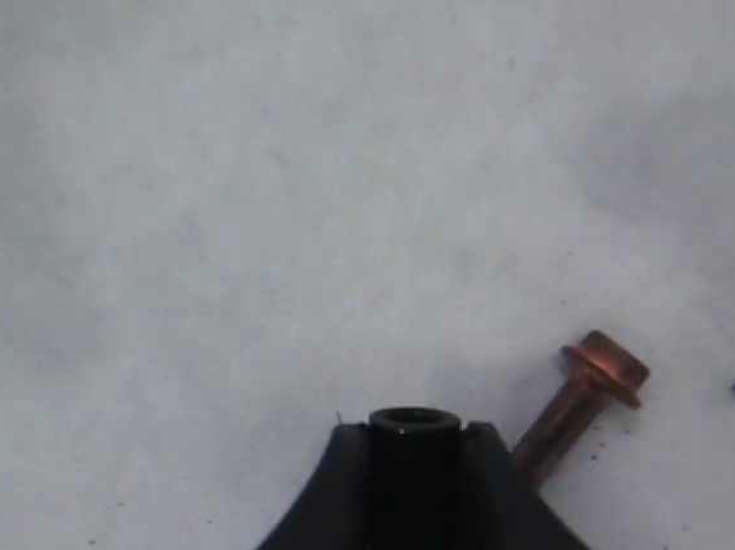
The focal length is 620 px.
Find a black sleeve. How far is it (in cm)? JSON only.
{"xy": [414, 512], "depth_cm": 10.0}
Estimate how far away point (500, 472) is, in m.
0.090
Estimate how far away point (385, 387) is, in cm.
16.0
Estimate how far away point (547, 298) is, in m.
0.158
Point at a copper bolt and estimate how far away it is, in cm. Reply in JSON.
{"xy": [588, 392], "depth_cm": 14.8}
